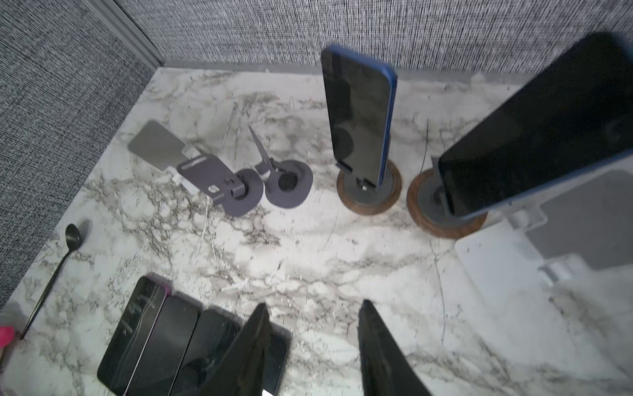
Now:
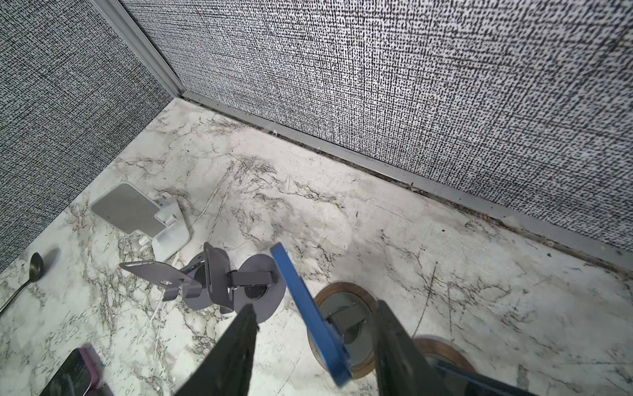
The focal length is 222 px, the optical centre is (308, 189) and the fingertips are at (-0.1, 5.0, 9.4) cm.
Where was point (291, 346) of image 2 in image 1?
[328, 210]
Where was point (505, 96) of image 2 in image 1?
out of view
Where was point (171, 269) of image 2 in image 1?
[220, 166]
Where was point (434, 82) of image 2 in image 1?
out of view
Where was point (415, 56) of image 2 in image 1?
out of view
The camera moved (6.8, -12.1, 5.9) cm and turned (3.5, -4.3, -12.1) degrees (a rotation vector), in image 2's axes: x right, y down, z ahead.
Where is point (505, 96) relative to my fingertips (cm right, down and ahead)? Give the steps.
Same point in image 1: out of view, so can't triangulate
Depth: about 21.6 cm
Right of the camera: about 19.3 cm
Down from the camera: about -8.5 cm
Offset = (right, down, depth) - fingertips = (19.3, -8.5, 21.6) - (-0.1, 5.0, 9.4) = (19.4, -13.5, 12.2) cm
Is that point where the fingertips would close? no
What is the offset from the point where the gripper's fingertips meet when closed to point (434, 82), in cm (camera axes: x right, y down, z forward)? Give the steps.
Same point in image 1: out of view, so can't triangulate
Depth: about 24.5 cm
Right of the camera: about 14.1 cm
Down from the camera: about -11.1 cm
Offset = (right, down, depth) - fingertips = (14.1, -11.1, 24.5) - (-0.1, 5.0, 9.4) = (14.2, -16.1, 15.1) cm
Is that point where the fingertips would close? no
